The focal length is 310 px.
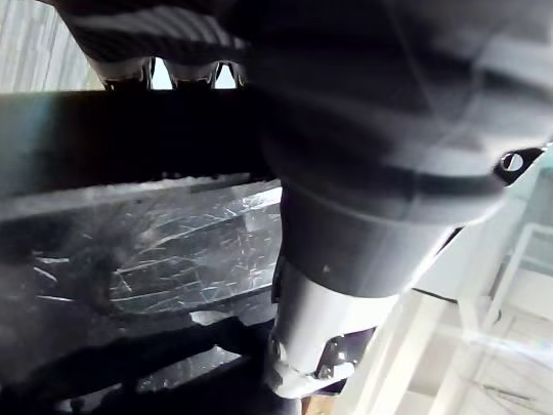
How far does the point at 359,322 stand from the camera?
0.309 ft

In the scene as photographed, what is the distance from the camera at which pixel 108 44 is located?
0.079 m

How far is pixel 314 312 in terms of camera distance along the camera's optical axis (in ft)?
0.299

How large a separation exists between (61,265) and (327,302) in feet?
0.247

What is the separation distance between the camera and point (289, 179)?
7.0 centimetres

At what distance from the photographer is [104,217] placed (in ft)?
0.262

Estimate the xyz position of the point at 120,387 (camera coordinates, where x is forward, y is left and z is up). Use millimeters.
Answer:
(120, 62, -71)

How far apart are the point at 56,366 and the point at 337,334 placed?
0.097 m

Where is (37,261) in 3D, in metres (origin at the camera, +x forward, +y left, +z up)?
(0.080, 0.064, -0.014)

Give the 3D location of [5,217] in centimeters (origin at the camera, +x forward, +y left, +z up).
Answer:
(6.8, 6.1, -0.2)

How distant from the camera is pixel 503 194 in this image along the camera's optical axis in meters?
0.070

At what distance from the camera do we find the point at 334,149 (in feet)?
0.205

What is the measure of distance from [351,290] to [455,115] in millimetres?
50

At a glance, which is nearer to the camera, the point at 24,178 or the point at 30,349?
the point at 24,178

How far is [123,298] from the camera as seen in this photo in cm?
10.5

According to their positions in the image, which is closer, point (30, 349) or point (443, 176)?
point (443, 176)

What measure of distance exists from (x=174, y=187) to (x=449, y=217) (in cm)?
6.6

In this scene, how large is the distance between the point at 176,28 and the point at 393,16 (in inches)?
1.89

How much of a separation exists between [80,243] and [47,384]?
0.063 m

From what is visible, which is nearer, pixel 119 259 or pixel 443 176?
pixel 443 176

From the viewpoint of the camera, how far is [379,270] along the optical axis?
81 mm
